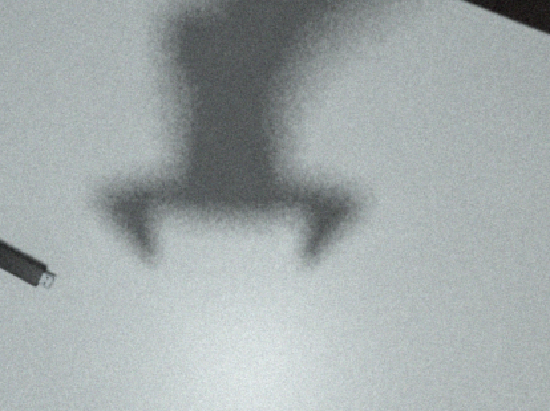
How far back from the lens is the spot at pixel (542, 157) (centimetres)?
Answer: Approx. 29.8 cm.
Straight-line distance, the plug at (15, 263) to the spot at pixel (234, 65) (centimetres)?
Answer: Approx. 16.7 cm.
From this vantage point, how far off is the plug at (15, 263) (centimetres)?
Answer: Approx. 26.8 cm.
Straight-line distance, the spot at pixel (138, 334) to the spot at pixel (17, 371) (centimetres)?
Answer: Approx. 7.4 cm.
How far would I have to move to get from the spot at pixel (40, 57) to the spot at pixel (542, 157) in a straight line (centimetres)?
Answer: Approx. 29.1 cm.
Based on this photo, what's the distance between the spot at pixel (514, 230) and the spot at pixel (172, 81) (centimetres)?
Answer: Approx. 21.4 cm.
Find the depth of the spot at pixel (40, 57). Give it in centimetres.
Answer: Approx. 28.2 cm.
